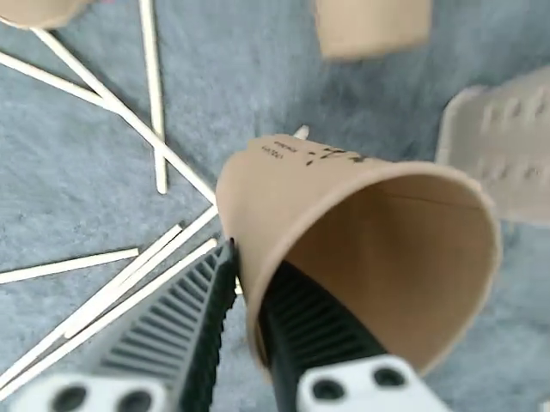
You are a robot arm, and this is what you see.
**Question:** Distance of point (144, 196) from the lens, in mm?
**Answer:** about 234 millimeters

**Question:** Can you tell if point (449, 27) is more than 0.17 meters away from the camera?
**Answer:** yep

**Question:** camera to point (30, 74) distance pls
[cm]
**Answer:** about 22.0 centimeters

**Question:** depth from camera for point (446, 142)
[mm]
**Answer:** about 230 millimeters

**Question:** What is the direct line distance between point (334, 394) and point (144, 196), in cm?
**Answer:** about 18.8 centimeters

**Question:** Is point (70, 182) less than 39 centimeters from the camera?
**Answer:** yep

